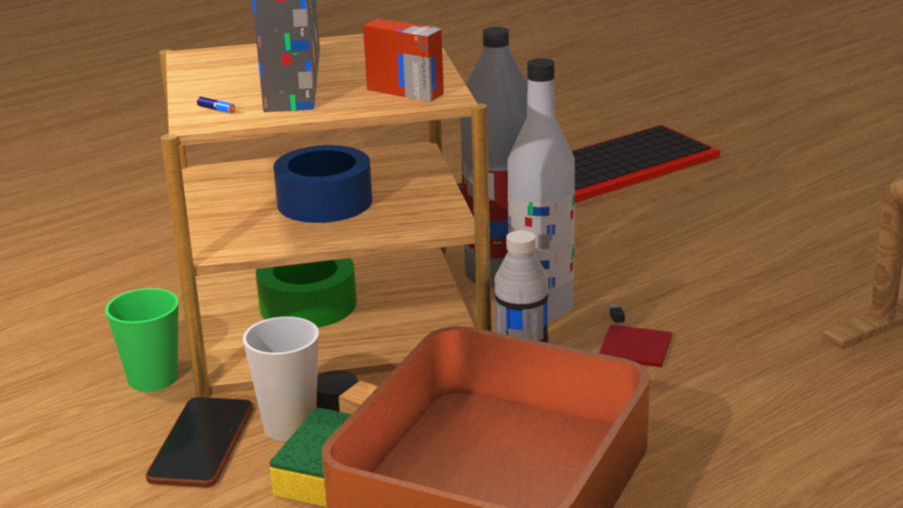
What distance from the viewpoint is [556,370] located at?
4.644ft

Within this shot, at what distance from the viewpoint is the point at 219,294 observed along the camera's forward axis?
1.682 m

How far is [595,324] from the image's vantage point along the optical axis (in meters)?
1.608

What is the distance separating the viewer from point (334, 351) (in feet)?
5.089

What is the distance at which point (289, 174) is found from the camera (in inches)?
59.64

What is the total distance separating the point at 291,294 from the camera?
5.183 ft

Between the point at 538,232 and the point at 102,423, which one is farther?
the point at 538,232

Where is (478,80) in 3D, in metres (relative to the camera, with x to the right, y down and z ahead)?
(0.031, -0.200, 1.601)

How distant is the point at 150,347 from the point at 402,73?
395mm

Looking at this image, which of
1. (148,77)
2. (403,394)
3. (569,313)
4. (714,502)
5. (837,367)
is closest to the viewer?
(714,502)

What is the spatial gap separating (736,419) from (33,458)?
71.5 cm

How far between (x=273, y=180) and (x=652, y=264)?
19.08 inches

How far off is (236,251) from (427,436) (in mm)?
280

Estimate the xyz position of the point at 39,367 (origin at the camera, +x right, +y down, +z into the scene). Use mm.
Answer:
(-462, 128, 1560)

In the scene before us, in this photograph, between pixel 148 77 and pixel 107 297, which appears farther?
pixel 148 77

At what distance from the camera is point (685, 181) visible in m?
1.963

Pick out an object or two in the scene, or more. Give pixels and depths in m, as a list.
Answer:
- bottle [521,291]: 1.452 m
- cup [283,372]: 1.367 m

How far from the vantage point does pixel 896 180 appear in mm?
1502
